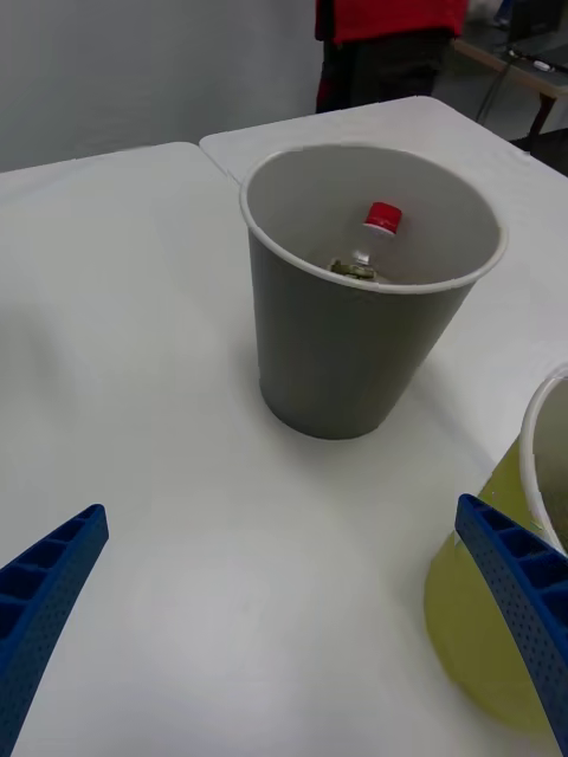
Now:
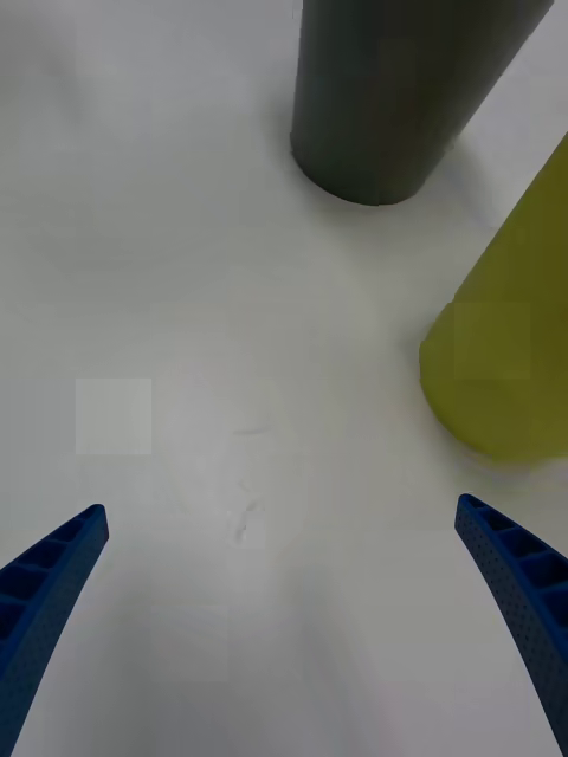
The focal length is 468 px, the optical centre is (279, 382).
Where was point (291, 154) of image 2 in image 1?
[262, 396]
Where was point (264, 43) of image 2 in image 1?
[226, 290]
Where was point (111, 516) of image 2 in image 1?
out of view
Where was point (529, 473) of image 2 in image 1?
out of view
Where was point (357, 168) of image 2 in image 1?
[325, 415]
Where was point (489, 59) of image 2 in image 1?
[428, 337]
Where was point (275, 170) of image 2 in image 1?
[247, 417]
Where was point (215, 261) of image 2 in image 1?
[197, 531]
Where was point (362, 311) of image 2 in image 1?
[351, 563]
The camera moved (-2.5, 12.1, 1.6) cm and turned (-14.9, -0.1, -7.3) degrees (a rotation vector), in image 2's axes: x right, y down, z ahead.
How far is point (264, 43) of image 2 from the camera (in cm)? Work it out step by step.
In image 1: (226, 290)
Lens distortion: too large to triangulate
Depth ≈ 54.6 cm
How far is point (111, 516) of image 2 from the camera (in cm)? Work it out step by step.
In image 1: out of view, so can't triangulate
Depth ≈ 32.5 cm
